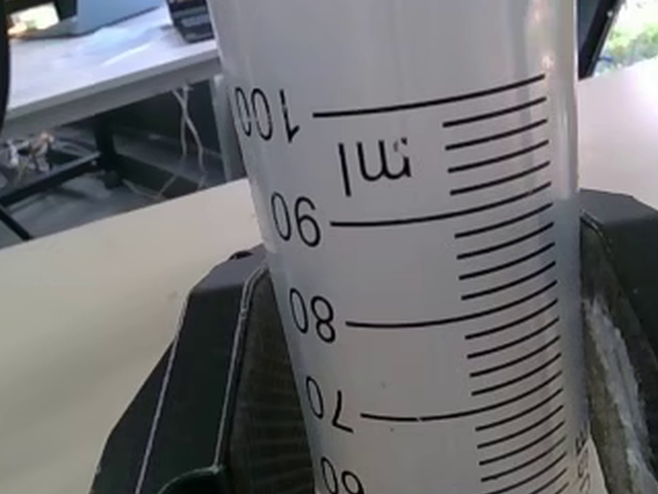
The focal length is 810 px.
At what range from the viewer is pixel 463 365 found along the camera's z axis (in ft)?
0.25

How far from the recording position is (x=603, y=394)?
8.0 cm

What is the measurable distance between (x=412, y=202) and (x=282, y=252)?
1.5cm

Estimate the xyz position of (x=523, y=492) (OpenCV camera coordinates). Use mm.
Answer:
(20, 25, 83)

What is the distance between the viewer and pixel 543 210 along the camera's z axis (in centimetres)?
7.4

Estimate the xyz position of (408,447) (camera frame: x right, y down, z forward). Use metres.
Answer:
(0.008, 0.020, 0.080)

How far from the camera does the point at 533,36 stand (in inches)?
2.72

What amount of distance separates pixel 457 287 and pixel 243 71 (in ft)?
0.09

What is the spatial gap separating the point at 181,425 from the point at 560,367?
38 millimetres

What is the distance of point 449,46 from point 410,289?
21 mm

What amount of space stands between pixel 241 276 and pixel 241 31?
26 millimetres

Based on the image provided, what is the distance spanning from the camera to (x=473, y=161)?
0.07m

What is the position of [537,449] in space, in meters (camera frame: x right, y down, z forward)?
(0.021, 0.020, 0.082)

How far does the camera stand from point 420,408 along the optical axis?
7.8 cm

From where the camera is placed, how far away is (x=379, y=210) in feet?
0.23

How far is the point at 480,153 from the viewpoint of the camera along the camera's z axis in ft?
0.23

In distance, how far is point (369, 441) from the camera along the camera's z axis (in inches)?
3.19

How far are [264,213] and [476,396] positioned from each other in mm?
27
